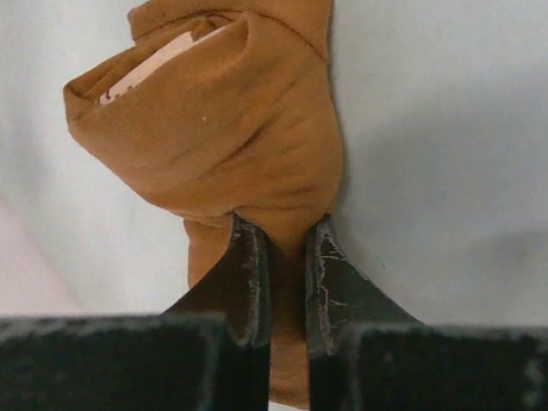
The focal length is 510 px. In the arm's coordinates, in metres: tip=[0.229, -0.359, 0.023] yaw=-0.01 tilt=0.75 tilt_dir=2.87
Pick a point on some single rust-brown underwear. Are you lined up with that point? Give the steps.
Single rust-brown underwear: pixel (222, 128)
Where the gripper would land, going straight down: (318, 205)
Gap right in the image ≈ -0.009 m
Gap up in the image ≈ 0.038 m
Image right, in the arm's axes = (cos(yaw), sin(yaw)) = (cos(-0.01), sin(-0.01)) = (1.000, -0.010)
Image up, in the arm's axes = (-sin(yaw), cos(yaw)) = (0.010, 1.000)
Move = gap right · image right + gap up · image up = -0.009 · (1.000, -0.010) + 0.038 · (0.010, 1.000) = (-0.009, 0.038) m
New position = tip + move = (0.229, -0.359) + (-0.009, 0.038) = (0.220, -0.321) m
Distance to move = √((-0.009)² + 0.038²) = 0.039 m
Lined up (within 0.02 m)? 0.039 ≥ 0.02, so no
